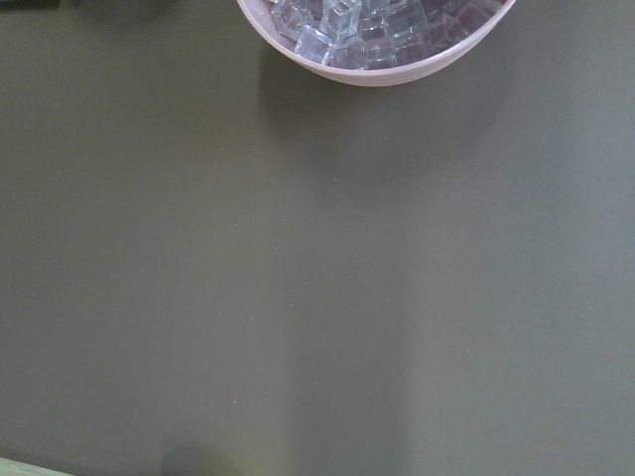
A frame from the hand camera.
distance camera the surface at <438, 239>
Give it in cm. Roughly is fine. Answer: Close to 35 cm.
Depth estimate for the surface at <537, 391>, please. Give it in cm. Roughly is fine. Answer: About 33 cm.
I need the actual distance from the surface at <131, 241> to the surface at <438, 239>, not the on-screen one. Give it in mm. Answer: About 265 mm apart.
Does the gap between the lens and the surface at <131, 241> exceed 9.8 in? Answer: yes
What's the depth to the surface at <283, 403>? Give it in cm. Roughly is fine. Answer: That's 37 cm.
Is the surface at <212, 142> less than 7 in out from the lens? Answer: no
